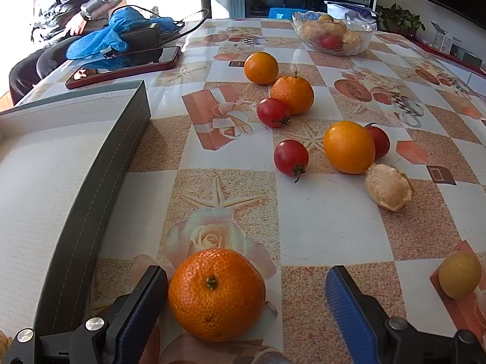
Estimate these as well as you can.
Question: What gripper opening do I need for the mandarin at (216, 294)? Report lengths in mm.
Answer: 37 mm

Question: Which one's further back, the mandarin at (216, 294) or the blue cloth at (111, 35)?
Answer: The blue cloth

